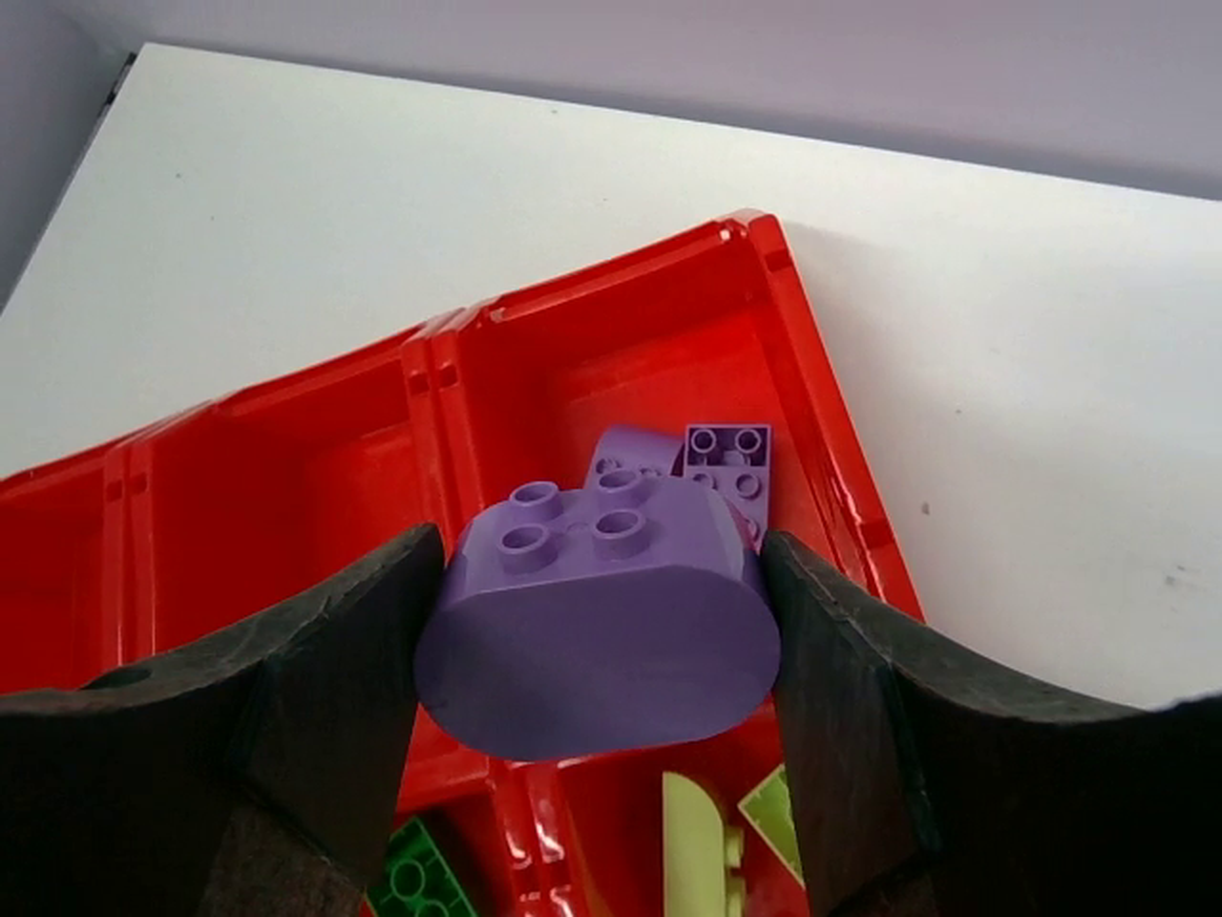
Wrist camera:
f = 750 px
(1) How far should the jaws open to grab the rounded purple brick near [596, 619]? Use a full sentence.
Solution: The rounded purple brick near [596, 619] is roughly 55 mm across.
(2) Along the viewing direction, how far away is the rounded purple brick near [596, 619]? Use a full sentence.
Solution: The photo places the rounded purple brick near [596, 619] at a depth of 118 mm.
